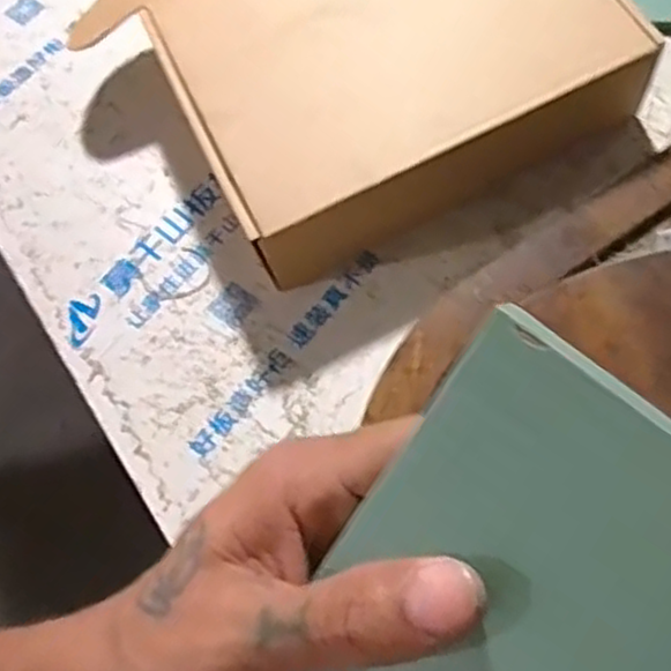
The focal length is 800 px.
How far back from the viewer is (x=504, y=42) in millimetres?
660

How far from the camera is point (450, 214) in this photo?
69.6cm

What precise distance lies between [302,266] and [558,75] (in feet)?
0.867

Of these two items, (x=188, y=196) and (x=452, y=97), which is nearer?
(x=452, y=97)

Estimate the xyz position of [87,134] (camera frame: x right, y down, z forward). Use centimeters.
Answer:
(-25.1, -20.4, 81.1)

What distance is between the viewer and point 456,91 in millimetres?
646

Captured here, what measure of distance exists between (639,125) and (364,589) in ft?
2.118

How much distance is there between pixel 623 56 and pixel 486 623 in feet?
1.867

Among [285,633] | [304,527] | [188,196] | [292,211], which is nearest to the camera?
[285,633]

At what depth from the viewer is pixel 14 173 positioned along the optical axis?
80.5cm

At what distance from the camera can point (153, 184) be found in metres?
0.780

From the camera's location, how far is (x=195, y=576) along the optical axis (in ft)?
0.709

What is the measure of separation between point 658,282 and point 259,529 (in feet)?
1.647

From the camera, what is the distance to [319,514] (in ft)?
0.714

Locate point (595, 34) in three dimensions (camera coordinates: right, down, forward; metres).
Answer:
(0.220, -0.255, 0.648)

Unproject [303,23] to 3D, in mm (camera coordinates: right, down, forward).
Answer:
(-29, -273, 684)

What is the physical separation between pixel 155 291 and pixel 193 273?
0.125ft

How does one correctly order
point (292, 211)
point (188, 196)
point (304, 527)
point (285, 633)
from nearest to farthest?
point (285, 633), point (304, 527), point (292, 211), point (188, 196)

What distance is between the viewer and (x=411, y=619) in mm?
189

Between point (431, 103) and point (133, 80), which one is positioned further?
point (133, 80)

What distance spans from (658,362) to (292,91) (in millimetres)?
373

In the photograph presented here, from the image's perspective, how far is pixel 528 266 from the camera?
675mm

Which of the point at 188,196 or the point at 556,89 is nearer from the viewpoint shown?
the point at 556,89
